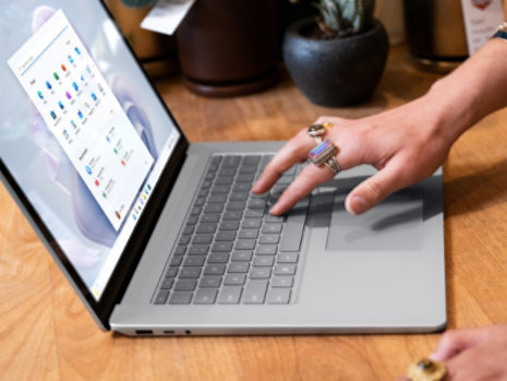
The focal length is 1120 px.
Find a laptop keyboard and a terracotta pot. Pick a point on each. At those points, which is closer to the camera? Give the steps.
Laptop keyboard: pixel (234, 240), depth ≈ 90.3 cm
Terracotta pot: pixel (336, 63), depth ≈ 110.9 cm
Compare the depths: 90.3 < 110.9
Closer: laptop keyboard
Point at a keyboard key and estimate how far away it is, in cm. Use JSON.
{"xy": [294, 227], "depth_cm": 91.3}
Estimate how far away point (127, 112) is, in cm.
97.4
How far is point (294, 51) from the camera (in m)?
1.126
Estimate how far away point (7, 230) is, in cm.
100.6
